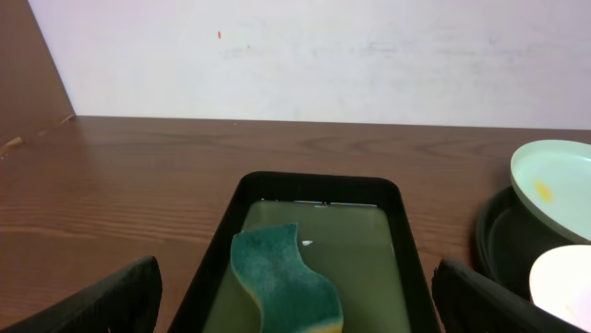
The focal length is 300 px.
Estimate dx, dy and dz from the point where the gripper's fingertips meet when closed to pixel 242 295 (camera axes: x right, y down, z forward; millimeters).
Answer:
(-49, 83, 176)

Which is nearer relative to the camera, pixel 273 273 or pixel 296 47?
pixel 273 273

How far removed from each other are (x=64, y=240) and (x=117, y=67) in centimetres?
37.7

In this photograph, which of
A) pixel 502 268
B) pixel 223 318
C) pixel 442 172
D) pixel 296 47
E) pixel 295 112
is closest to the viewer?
pixel 223 318

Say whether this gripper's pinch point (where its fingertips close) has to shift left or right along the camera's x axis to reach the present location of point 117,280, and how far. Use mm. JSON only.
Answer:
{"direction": "left", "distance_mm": 44}

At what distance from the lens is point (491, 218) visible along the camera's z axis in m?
0.346

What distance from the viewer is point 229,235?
31.9cm

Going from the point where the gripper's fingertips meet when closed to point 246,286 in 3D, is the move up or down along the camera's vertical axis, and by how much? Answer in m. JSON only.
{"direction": "down", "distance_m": 0.068}

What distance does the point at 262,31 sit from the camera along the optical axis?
514mm

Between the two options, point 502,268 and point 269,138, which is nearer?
point 502,268

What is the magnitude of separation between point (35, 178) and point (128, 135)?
16.0cm

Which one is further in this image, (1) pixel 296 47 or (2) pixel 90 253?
(1) pixel 296 47

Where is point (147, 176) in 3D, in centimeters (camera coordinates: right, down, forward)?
(-22.4, 1.4, 44.5)

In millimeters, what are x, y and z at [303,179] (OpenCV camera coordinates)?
(7, 16, 376)

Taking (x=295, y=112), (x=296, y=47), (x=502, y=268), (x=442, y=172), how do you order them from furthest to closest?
(x=295, y=112) → (x=296, y=47) → (x=442, y=172) → (x=502, y=268)

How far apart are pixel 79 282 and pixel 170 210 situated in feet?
0.388

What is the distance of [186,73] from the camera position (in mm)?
569

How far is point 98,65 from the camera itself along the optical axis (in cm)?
57.5

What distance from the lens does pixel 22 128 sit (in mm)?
543

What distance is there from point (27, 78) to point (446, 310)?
0.733 meters

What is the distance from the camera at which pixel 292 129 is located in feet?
1.909

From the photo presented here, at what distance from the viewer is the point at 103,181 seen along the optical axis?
0.433 metres

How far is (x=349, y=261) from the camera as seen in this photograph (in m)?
0.305

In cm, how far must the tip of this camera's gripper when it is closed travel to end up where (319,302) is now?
15.5

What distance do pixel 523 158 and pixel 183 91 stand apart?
575 mm

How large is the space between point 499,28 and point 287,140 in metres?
0.397

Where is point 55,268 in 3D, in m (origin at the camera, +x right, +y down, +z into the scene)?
(-0.244, 0.103, 0.300)
